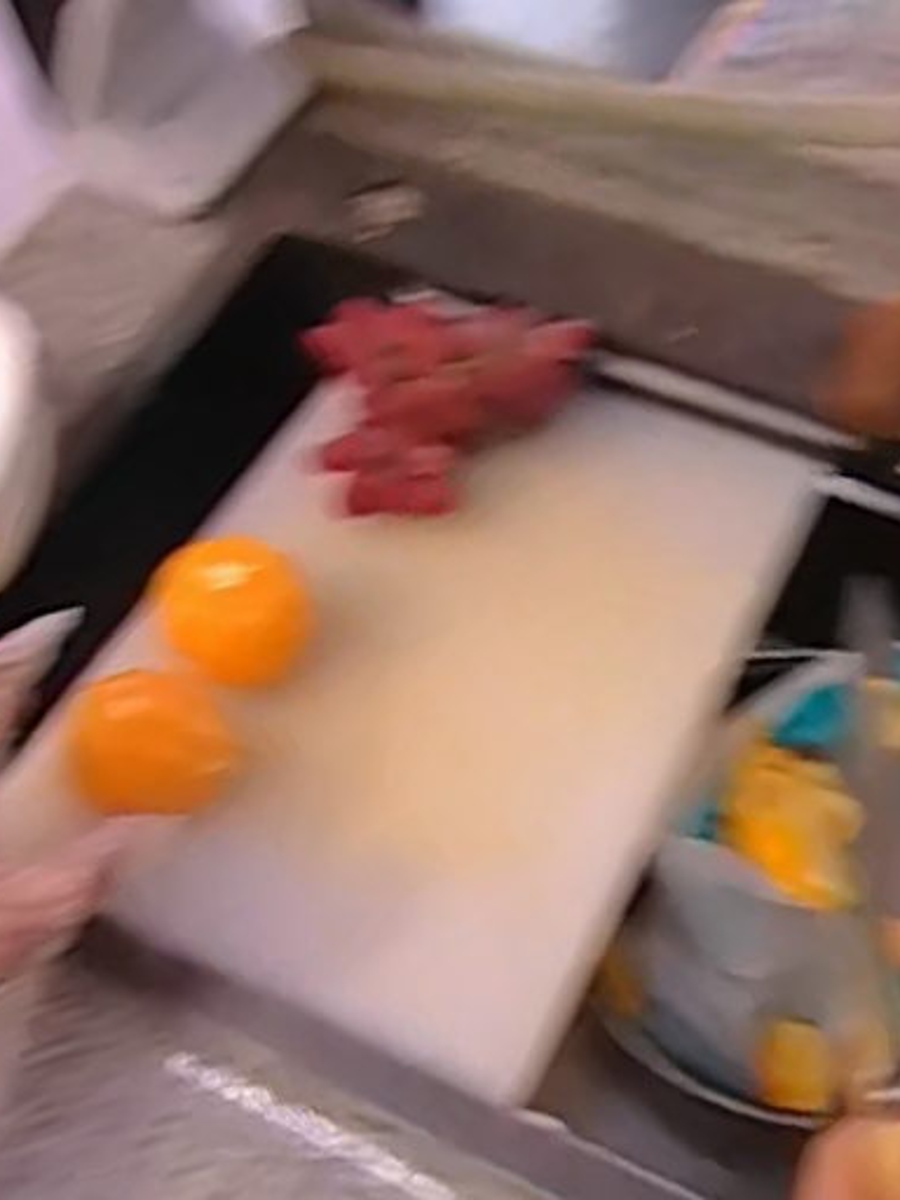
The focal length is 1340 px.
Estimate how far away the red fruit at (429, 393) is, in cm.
67.8
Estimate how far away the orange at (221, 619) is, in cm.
60.4
